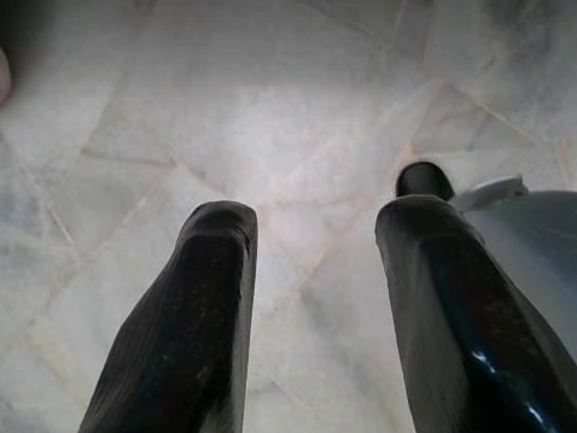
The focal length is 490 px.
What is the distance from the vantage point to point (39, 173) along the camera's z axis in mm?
742

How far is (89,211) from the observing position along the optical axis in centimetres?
72.8

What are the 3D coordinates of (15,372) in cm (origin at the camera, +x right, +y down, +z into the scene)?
(-43.5, 24.7, 78.6)

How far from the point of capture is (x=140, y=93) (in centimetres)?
69.8

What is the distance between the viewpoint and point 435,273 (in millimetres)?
69

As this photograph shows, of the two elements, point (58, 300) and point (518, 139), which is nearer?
point (518, 139)

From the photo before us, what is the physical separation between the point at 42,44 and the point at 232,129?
13.16 inches

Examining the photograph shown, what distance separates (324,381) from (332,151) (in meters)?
0.312

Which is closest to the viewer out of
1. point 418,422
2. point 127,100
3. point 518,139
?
point 418,422

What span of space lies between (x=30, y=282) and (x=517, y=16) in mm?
785

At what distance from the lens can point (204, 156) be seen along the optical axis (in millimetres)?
684

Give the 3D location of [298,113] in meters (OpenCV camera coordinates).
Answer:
(0.014, -0.138, 0.651)

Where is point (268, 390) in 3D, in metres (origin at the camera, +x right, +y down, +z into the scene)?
(-0.028, 0.241, 0.693)

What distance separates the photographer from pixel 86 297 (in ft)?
2.436

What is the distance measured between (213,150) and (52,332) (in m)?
0.384

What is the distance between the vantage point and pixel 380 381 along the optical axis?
2.171ft

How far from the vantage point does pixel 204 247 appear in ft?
0.238

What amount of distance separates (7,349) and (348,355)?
0.540 meters

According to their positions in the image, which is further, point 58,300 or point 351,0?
point 58,300

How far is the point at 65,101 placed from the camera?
2.378 feet

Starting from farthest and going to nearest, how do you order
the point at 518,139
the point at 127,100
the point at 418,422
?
the point at 127,100, the point at 518,139, the point at 418,422

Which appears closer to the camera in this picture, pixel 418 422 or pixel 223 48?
pixel 418 422

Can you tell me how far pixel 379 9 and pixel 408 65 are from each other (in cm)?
8.3
